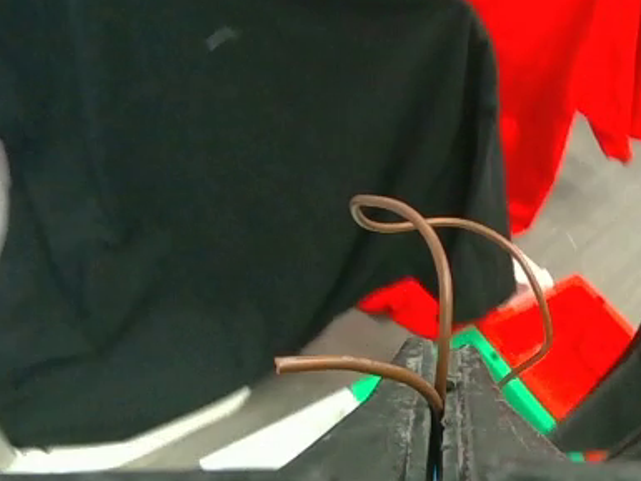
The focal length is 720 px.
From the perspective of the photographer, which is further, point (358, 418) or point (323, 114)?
point (323, 114)

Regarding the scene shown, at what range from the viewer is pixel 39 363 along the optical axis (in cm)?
63.2

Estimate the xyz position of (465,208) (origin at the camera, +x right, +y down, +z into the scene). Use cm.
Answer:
(9.4, -2.1, 45.8)

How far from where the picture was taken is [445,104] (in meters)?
0.421

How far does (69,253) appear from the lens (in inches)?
24.83

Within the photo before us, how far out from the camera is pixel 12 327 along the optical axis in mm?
660

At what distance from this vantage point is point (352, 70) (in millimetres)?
432

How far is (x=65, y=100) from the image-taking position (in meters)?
0.567

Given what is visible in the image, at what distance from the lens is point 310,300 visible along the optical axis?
21.42 inches

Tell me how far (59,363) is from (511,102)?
0.466 metres

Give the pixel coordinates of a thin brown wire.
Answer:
[447,295]

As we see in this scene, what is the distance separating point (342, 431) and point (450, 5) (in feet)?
1.105

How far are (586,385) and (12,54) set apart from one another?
0.542 m

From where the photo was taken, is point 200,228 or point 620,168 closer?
point 200,228

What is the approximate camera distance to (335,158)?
0.469m

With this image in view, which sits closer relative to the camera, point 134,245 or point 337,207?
point 337,207

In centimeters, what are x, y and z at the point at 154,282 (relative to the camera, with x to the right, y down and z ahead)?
(-13.3, 3.5, 62.4)

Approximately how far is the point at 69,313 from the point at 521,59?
0.456 m
